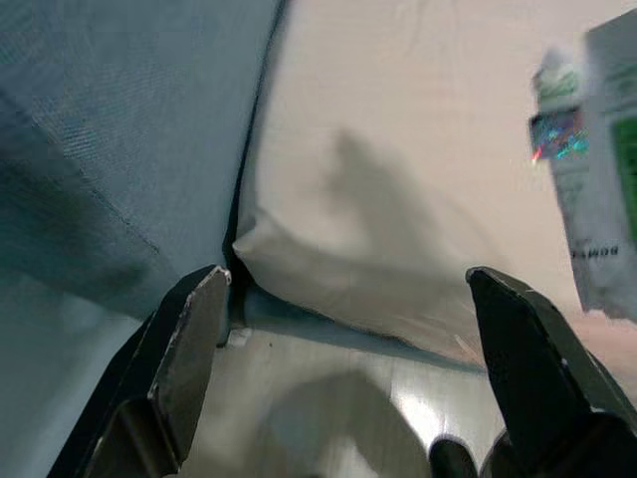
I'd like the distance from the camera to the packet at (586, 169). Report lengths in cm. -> 18.1 centimetres
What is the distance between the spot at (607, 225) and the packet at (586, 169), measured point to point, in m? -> 0.026 metres
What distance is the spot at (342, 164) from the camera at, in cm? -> 34.8 centimetres
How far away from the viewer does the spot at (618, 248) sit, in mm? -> 175 millimetres
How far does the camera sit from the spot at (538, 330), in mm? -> 78 millimetres
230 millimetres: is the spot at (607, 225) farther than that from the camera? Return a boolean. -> False
